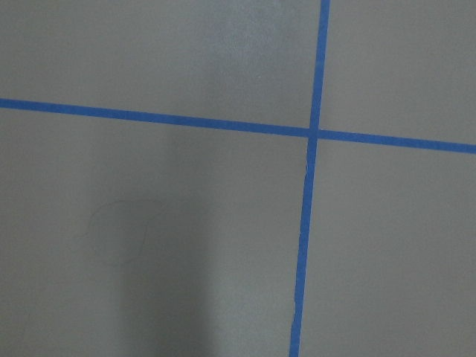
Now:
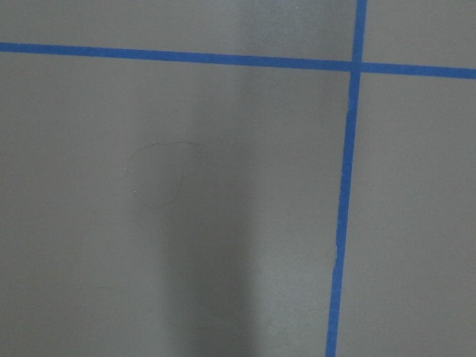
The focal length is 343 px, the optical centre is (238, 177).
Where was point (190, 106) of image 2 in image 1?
[156, 165]
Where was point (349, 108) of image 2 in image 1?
[307, 172]
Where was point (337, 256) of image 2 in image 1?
[295, 312]
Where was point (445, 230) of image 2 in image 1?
[394, 286]
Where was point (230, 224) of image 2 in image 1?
[193, 281]
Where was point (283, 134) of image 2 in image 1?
[245, 195]
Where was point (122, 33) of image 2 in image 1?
[89, 91]
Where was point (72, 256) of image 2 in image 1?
[28, 316]
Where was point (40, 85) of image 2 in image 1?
[1, 139]
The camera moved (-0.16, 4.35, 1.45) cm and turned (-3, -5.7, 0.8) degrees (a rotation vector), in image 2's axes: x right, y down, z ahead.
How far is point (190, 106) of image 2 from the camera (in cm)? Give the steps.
Match in image 1: (156, 165)
Lens distortion: small
With the camera's turn undone = (156, 165) rotated by (3, 5.7, -0.8) degrees = (191, 148)
Parallax in y = 148 - 106 = 42 px
Pixels from centre = 148 - 177 = -29 px
Depth = (focal length * move down - pixels from centre * move ahead) / parallax = (343 * 4.35 - (-29) * 1.45) / 42 = (1492.05 - (-42.05)) / 42 = 1534.1 / 42 = 36.5 cm
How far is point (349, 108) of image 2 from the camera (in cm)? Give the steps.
Match in image 1: (307, 172)
Lens distortion: small
With the camera's turn undone = (307, 172) rotated by (3, 5.7, -0.8) degrees = (343, 152)
Parallax in y = 152 - 108 = 44 px
Pixels from centre = 152 - 177 = -25 px
Depth = (focal length * move down - pixels from centre * move ahead) / parallax = (343 * 4.35 - (-25) * 1.45) / 44 = (1492.05 - (-36.25)) / 44 = 1528.3 / 44 = 34.7 cm
